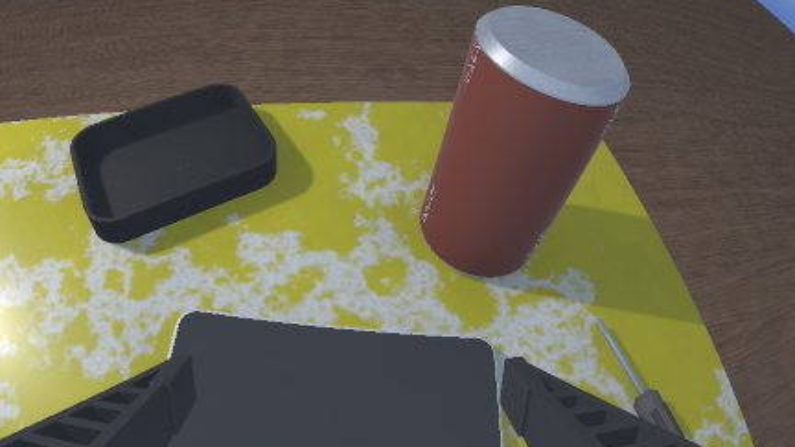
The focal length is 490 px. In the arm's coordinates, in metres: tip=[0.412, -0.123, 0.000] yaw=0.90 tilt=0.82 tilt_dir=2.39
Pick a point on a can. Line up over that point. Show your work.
Can: pixel (518, 137)
Spot straight below the gripper: (335, 432)
Error right in the picture ≈ 0.060 m
Error up in the picture ≈ 0.083 m
Picture right, in the arm's axes = (cos(yaw), sin(yaw)) = (cos(0.90), sin(0.90)) = (0.622, 0.783)
Picture up, in the arm's axes = (-sin(yaw), cos(yaw)) = (-0.783, 0.622)
Move = error right × picture right + error up × picture up = 0.060 × (0.622, 0.783) + 0.083 × (-0.783, 0.622) = (-0.028, 0.099) m
New position = tip + move = (0.412, -0.123) + (-0.028, 0.099) = (0.384, -0.024) m
Length of the move = √((-0.028)² + 0.099²) = 0.103 m
Lined up before the move (within 0.02 m)? 0.103 ≥ 0.02, so no
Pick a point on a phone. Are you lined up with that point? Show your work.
Phone: pixel (339, 403)
Spot straight below the gripper: (335, 432)
Error right in the picture ≈ 0.001 m
Error up in the picture ≈ 0.013 m
Picture right, in the arm's axes = (cos(yaw), sin(yaw)) = (cos(0.90), sin(0.90)) = (0.622, 0.783)
Picture up, in the arm's axes = (-sin(yaw), cos(yaw)) = (-0.783, 0.622)
Move = error right × picture right + error up × picture up = 0.001 × (0.622, 0.783) + 0.013 × (-0.783, 0.622) = (-0.010, 0.009) m
New position = tip + move = (0.412, -0.123) + (-0.010, 0.009) = (0.402, -0.114) m
Length of the move = √((-0.010)² + 0.009²) = 0.013 m
Lined up (within 0.02 m)? 0.013 < 0.02, so yes
